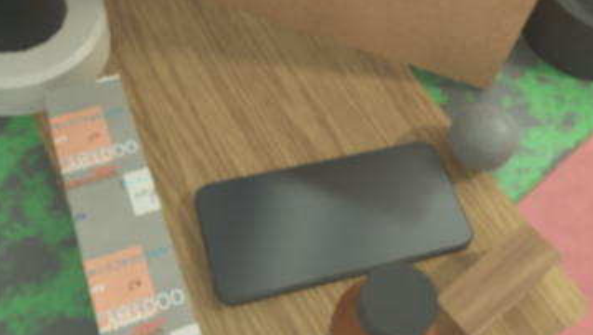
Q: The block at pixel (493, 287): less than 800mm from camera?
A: yes
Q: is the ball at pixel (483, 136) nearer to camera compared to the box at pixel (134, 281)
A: no
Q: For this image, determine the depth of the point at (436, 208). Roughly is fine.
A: 418mm
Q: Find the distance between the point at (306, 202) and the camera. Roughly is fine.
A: 412mm
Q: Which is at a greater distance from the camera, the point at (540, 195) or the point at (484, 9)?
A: the point at (540, 195)
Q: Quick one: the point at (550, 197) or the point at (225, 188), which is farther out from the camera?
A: the point at (550, 197)
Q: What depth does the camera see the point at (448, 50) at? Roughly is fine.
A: 456mm
